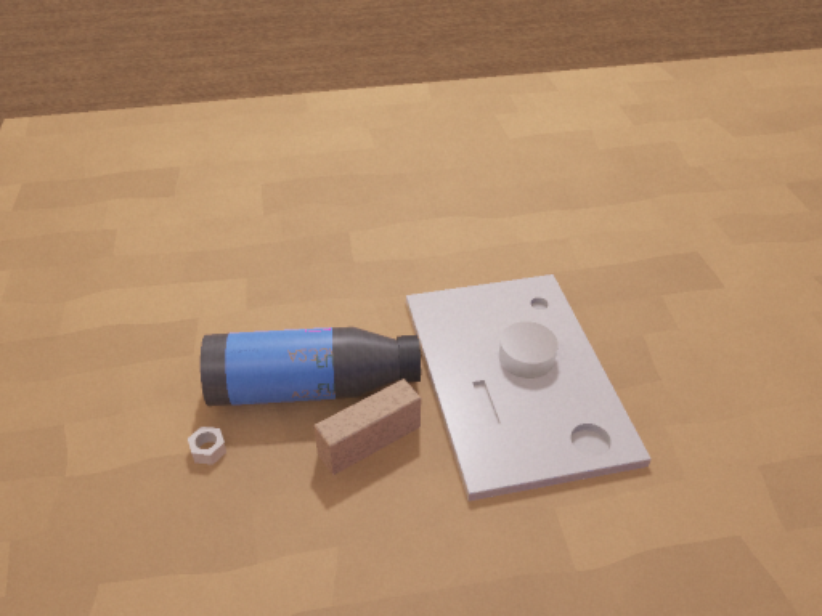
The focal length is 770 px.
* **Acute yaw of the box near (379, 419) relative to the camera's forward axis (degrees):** 55 deg
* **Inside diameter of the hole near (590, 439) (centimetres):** 2.4 centimeters
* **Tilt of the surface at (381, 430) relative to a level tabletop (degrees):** 90 deg
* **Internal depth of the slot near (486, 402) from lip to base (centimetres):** 0.4 centimeters
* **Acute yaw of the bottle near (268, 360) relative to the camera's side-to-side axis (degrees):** 5 deg
